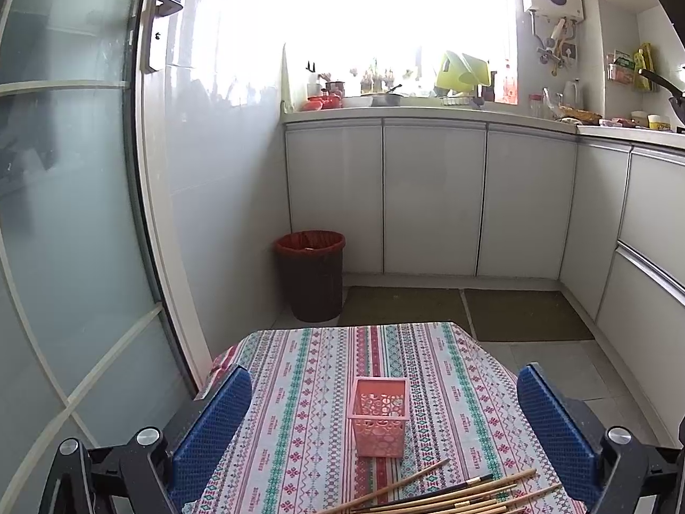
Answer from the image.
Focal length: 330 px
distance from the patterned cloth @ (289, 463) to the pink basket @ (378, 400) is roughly 16.2 centimeters
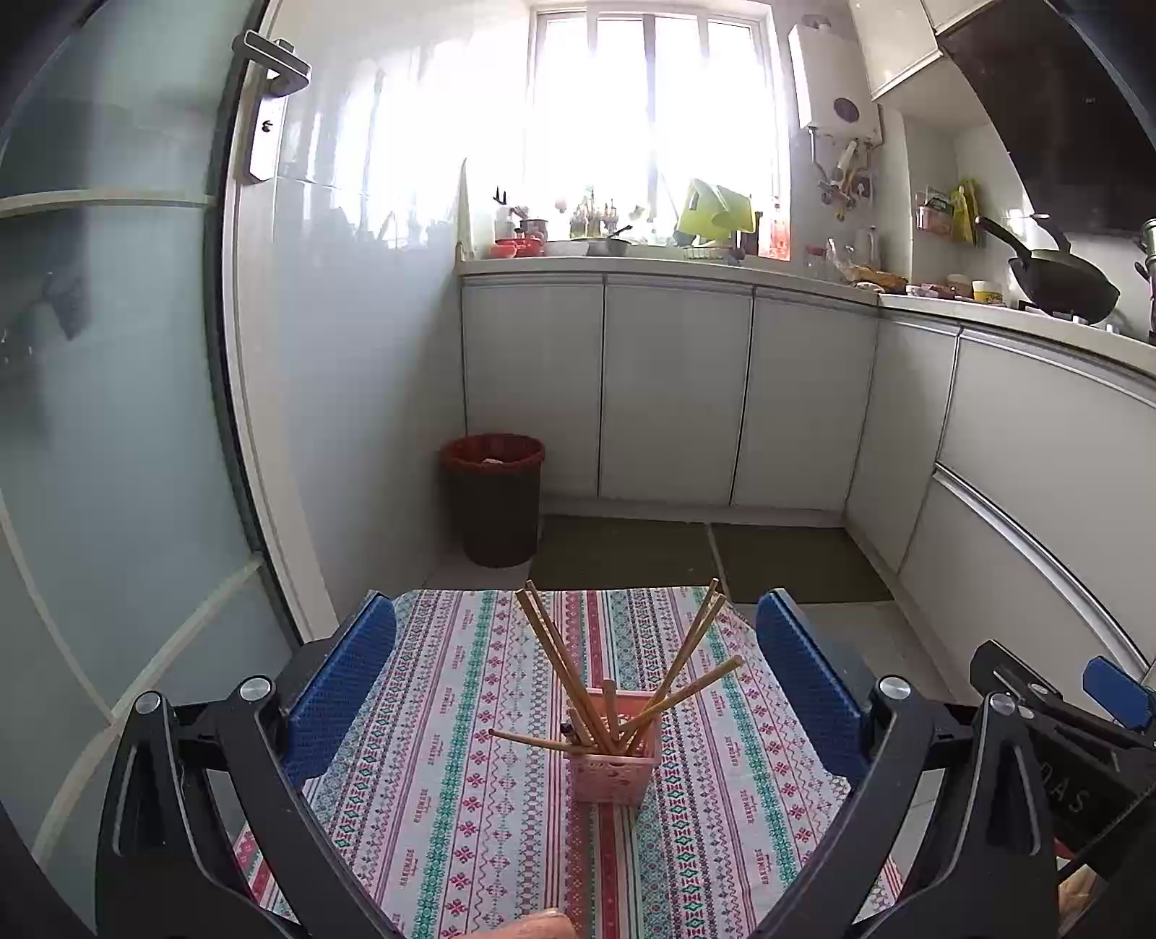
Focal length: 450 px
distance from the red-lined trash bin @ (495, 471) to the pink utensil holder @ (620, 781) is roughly 79.2 centimeters
